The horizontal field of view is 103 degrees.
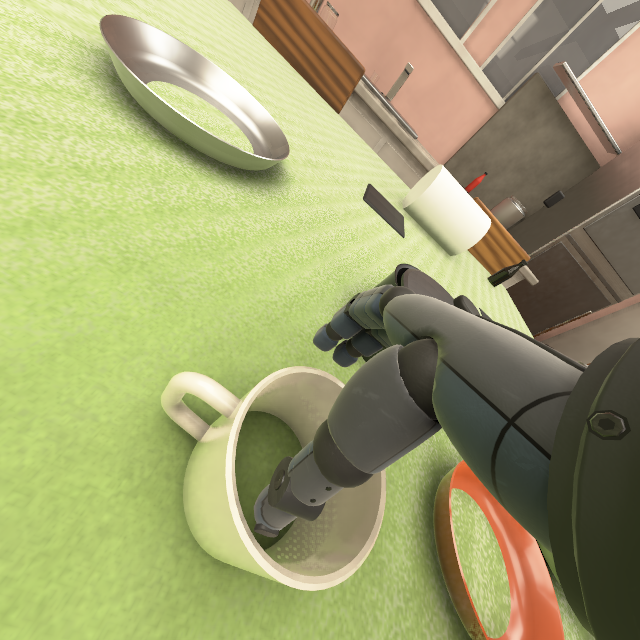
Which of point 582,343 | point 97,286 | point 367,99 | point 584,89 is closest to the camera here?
point 97,286

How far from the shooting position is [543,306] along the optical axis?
2.573m

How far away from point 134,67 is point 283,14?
110.6 cm

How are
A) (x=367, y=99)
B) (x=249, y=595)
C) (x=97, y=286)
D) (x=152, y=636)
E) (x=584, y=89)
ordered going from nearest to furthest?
(x=152, y=636) → (x=249, y=595) → (x=97, y=286) → (x=367, y=99) → (x=584, y=89)

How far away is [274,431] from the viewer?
0.683 feet

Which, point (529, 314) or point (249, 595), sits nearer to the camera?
point (249, 595)

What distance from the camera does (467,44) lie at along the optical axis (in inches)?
81.81

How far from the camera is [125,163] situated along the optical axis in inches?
10.27

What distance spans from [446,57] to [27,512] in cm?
332.3

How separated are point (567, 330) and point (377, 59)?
403.8cm

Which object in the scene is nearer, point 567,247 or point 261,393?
point 261,393

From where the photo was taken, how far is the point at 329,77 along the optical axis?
1.105m

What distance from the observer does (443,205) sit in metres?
0.882

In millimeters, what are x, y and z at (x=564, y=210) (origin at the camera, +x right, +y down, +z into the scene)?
(2222, -995, 2287)

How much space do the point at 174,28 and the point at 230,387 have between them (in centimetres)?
77.8

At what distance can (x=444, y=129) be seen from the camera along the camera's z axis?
244.8cm

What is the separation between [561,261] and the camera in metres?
2.267

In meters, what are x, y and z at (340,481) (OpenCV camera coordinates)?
(0.006, 0.051, 0.079)

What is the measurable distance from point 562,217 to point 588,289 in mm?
731

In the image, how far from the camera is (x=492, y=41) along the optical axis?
2.039m

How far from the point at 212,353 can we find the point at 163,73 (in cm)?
48.2

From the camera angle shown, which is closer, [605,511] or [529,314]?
[605,511]

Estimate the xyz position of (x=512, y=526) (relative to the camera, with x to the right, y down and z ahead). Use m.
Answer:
(0.235, 0.252, 0.307)
